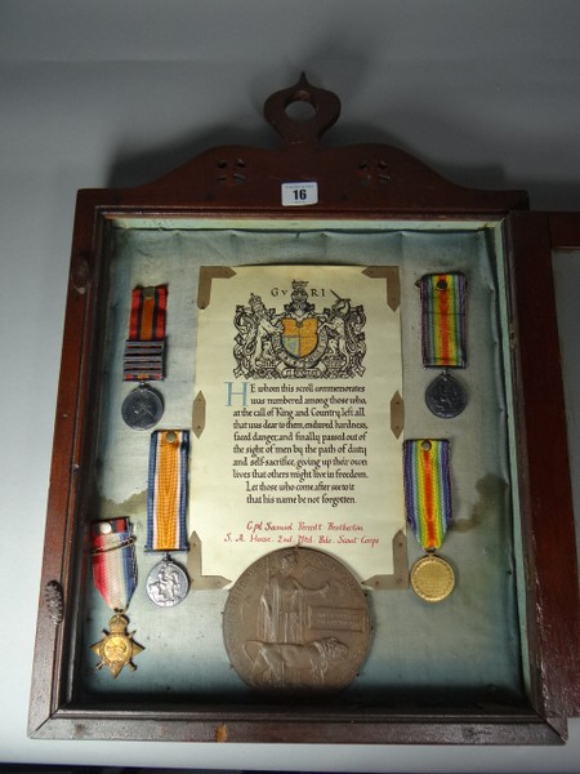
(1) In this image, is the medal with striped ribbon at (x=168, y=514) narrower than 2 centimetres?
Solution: No
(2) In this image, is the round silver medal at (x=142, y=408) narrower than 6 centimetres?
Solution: Yes
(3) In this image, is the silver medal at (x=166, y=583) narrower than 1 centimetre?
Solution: No
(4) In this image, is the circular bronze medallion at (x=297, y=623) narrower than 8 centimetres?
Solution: No
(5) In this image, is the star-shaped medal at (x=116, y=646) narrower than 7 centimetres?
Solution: Yes
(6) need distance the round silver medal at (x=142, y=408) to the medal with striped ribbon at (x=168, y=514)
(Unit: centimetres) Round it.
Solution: 9
